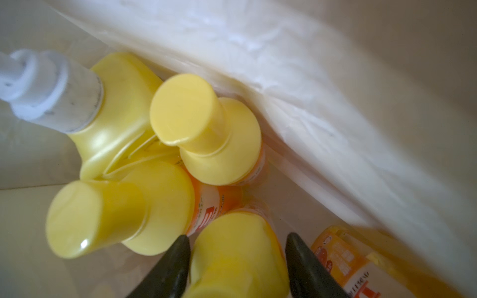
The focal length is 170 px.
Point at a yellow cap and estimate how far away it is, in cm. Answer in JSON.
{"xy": [97, 211], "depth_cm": 6.4}
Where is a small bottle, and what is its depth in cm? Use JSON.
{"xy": [138, 211], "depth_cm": 8.0}
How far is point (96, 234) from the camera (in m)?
0.063
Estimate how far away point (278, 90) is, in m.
0.054
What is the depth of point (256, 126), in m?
0.102
